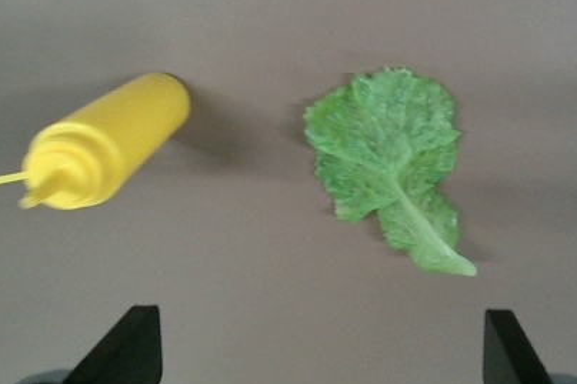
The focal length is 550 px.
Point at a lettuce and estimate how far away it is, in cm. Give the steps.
Position in the image: (387, 160)
Opposite edges: (375, 71), (396, 248)
Size in the image = sqrt((396 - 375)^2 + (248 - 71)^2) = 178 px
True size: about 13.9 cm
Depth = focal length * true size / size in the image = 550 * 13.9 / 178 = 42.9 cm
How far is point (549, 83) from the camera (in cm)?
41.8
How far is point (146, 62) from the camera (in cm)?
41.1
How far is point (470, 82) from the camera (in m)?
0.417
